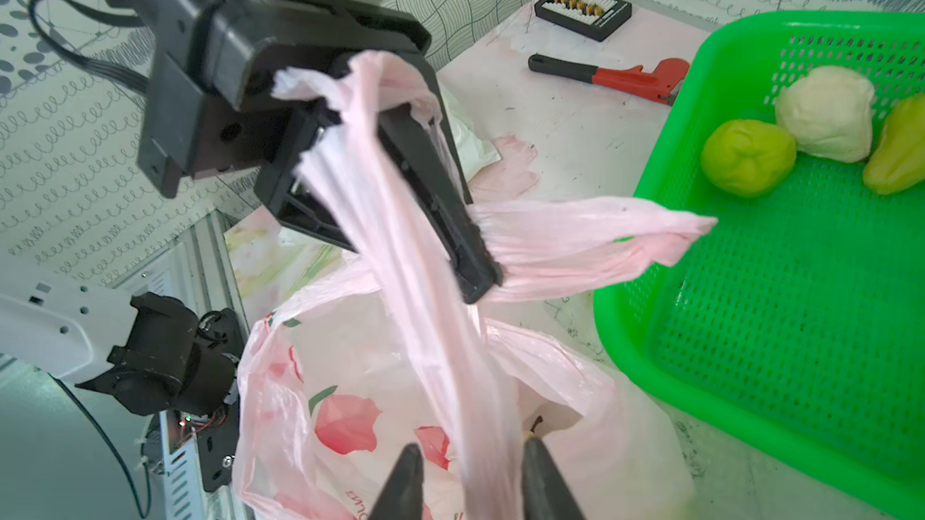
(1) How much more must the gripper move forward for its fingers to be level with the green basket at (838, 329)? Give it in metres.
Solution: 0.192 meters.
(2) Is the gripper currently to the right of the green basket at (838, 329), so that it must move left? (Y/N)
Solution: N.
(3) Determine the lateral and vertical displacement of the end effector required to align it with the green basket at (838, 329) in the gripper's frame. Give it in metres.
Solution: 0.292 meters to the right, then 0.115 meters down.
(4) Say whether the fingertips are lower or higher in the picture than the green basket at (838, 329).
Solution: Lower.
